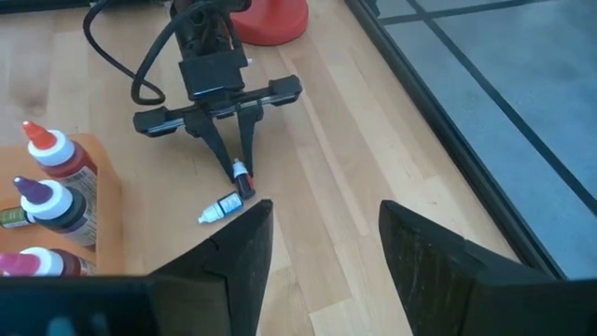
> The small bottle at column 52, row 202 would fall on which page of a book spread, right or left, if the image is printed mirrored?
Right
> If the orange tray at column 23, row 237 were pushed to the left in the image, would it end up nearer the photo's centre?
No
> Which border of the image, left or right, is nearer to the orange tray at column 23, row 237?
Left
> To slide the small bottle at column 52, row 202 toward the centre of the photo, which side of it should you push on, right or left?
Left
